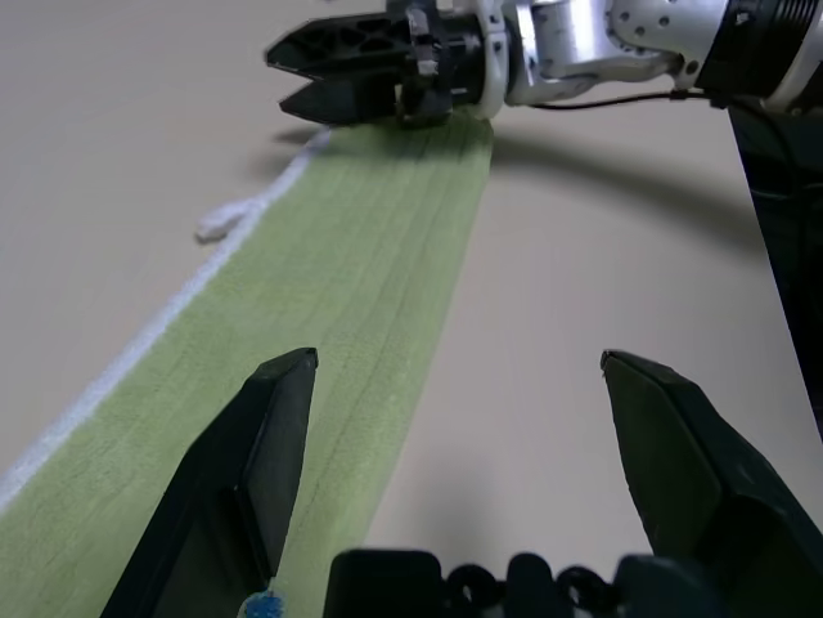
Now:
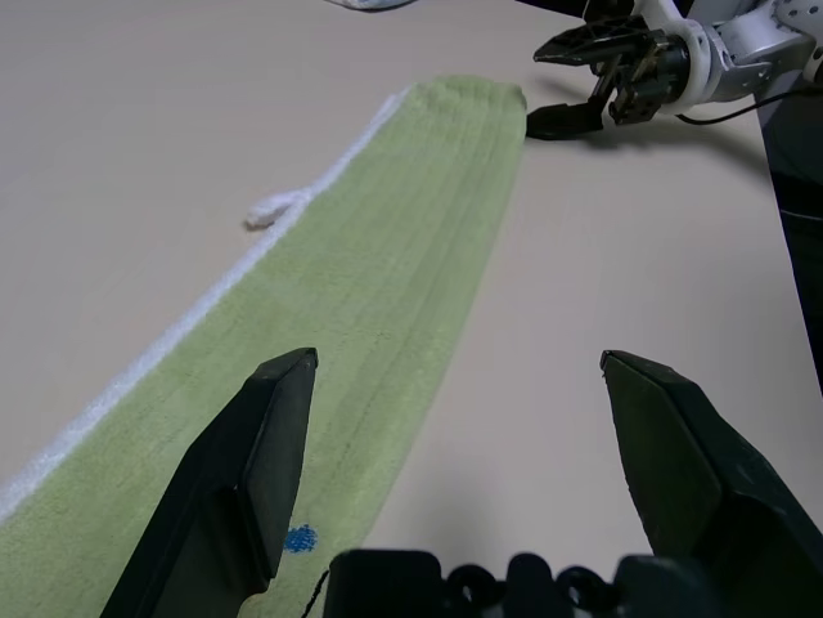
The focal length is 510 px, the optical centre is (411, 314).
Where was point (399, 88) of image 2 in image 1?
hidden
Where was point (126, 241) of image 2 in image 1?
[58, 263]
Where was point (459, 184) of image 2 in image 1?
[427, 184]
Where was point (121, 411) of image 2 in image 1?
[52, 467]
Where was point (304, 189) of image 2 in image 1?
[258, 197]
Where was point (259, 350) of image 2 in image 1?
[213, 383]
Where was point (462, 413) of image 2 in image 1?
[443, 439]
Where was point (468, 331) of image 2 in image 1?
[445, 345]
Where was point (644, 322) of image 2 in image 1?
[629, 324]
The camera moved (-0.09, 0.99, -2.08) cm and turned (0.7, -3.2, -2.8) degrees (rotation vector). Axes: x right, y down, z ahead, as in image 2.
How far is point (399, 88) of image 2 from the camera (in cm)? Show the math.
Same point in image 1: hidden, so can't triangulate
Estimated depth ≈ 45.0 cm
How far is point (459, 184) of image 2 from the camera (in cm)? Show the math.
Same point in image 1: (427, 184)
Lens distortion: small
Corrected for the turn = (427, 184) rotated by (-0.7, 3.2, 2.8) degrees = (462, 192)
Shift in y = 192 − 184 = 8 px, too small to triangulate
Estimated depth ≈ 33.9 cm
